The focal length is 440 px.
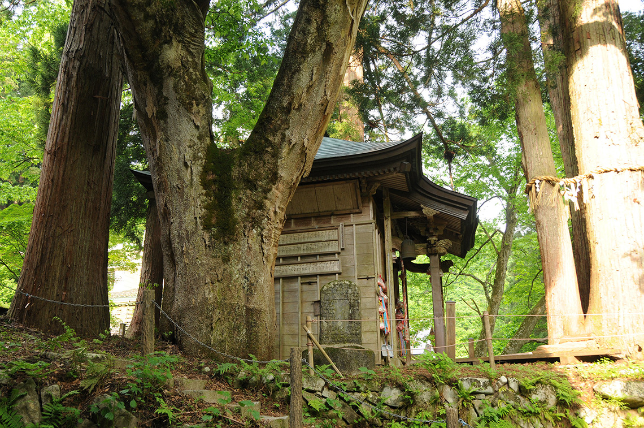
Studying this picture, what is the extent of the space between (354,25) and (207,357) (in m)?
5.02

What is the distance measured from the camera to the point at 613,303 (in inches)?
257

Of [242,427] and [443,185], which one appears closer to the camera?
[242,427]

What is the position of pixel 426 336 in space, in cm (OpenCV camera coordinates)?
(446, 522, 1905)

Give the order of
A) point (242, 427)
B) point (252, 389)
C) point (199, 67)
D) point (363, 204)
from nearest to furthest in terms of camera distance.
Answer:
1. point (242, 427)
2. point (252, 389)
3. point (199, 67)
4. point (363, 204)

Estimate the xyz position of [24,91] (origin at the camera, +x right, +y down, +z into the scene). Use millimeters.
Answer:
(-15312, -6270, 22859)

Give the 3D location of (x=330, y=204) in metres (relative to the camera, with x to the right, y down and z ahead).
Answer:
(0.18, -0.18, 9.03)

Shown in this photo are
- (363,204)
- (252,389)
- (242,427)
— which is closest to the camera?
(242,427)

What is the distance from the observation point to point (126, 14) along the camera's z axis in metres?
5.87

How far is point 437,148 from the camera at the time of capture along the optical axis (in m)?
15.9

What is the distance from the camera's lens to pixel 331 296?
7.46 metres

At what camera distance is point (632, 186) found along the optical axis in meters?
6.86

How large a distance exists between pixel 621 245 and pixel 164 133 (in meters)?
6.83

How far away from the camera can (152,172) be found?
20.5 ft

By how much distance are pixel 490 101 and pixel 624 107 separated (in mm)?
3339

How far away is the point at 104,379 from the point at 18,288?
9.90ft

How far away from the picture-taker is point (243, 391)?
17.4 ft

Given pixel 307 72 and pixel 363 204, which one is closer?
pixel 307 72

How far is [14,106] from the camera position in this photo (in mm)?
15734

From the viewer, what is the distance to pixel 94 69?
721cm

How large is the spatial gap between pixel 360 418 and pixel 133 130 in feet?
33.9

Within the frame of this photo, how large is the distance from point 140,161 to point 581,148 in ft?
35.5

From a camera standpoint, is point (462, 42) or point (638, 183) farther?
point (462, 42)
